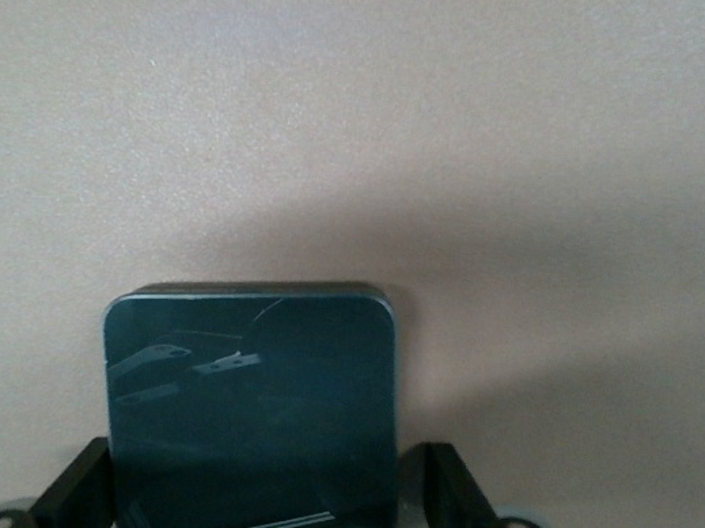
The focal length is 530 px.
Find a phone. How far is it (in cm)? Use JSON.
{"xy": [251, 392], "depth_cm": 13.1}
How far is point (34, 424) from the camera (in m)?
0.152
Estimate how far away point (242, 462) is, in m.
0.133
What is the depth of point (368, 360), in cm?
12.8
